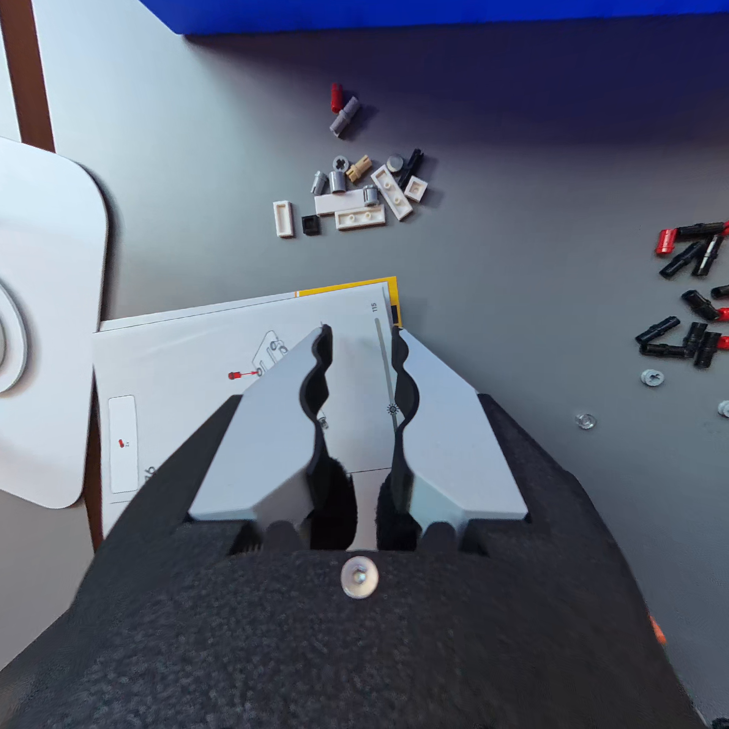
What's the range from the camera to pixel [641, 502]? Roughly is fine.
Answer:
roughly 0.16 m
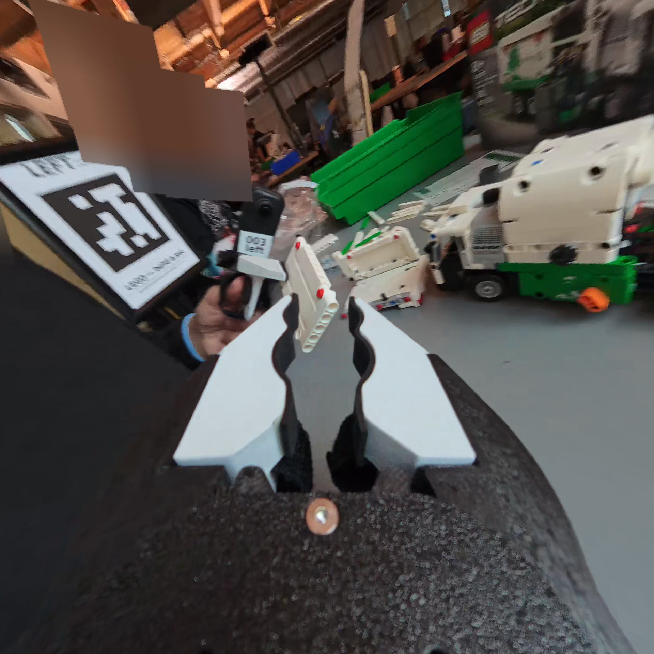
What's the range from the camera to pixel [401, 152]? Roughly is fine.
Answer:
roughly 0.51 m
